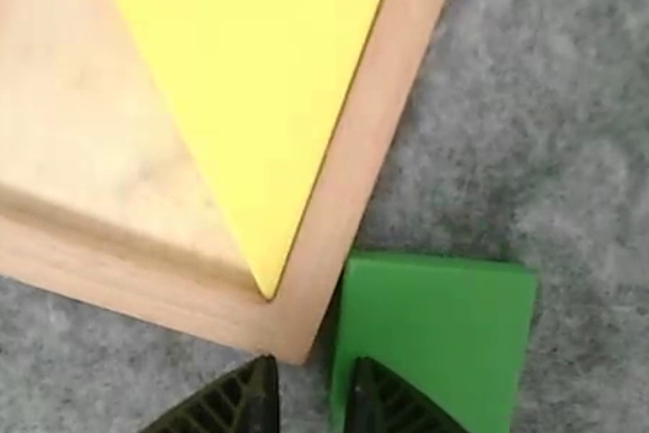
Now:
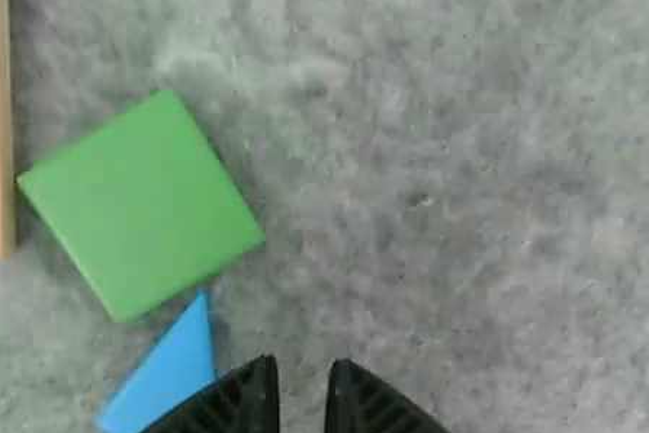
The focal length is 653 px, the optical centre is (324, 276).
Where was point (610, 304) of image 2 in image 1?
out of view
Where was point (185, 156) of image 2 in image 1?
[516, 325]
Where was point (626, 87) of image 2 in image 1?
out of view
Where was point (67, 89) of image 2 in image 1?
[414, 206]
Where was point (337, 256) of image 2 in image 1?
out of view
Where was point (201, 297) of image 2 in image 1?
out of view
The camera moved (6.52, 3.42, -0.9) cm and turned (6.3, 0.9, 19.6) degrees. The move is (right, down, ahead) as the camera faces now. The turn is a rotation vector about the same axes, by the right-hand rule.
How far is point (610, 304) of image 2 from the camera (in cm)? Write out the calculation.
Same point in image 1: out of view, so can't triangulate
Estimated depth ≈ 15.5 cm
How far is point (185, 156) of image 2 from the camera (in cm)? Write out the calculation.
Same point in image 1: (516, 325)
Lens distortion: small
With the camera's turn undone = (516, 325) rotated by (-6.3, -0.9, -19.6) degrees = (524, 330)
Shift in x = 524 - 185 = 339 px
Pixels from centre = 524 - 324 = 200 px
Depth = (focal length × move right - pixels from centre × move ahead) / shift = (653 × 6.52 - 200 × (-0.9)) / 339 = (4257.56 - (-180)) / 339 = 4437.56 / 339 = 13.1 cm
